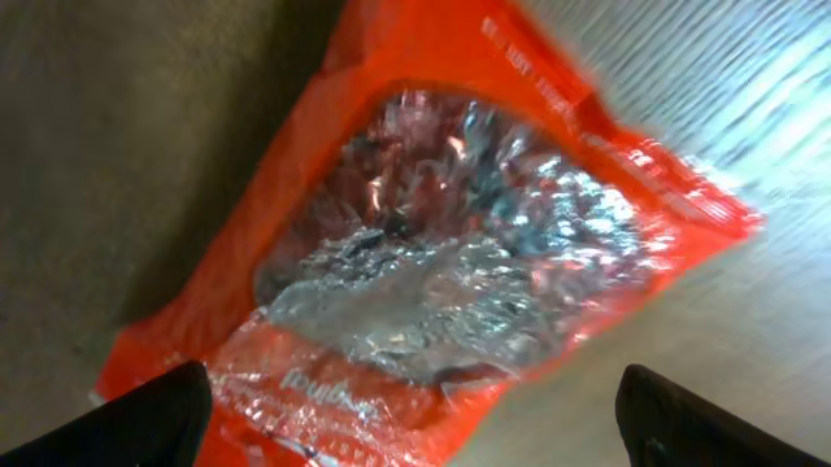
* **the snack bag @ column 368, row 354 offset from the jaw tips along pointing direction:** 1.9 cm.
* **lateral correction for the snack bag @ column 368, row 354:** Left.
